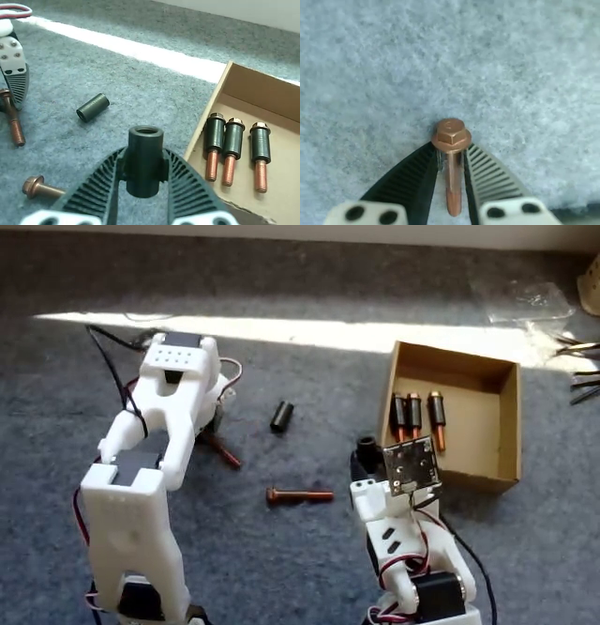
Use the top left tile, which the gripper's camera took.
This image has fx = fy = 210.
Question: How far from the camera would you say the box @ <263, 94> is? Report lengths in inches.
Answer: 10.0 inches.

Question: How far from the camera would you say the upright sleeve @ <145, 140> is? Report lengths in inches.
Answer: 4.3 inches.

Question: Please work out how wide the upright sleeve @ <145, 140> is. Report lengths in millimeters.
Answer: 23 millimeters.

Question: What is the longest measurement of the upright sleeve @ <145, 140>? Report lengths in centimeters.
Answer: 3.9 centimeters.

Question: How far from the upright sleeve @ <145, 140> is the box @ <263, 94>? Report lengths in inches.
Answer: 7.9 inches.

